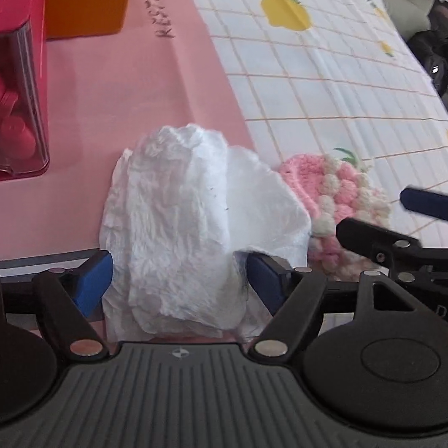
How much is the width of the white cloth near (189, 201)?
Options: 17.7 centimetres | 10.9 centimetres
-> 10.9 centimetres
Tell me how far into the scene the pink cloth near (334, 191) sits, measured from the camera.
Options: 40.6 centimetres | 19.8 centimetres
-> 19.8 centimetres
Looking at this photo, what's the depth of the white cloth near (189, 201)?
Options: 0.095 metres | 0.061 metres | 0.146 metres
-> 0.146 metres
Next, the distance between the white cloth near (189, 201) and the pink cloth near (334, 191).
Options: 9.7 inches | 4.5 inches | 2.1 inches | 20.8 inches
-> 4.5 inches
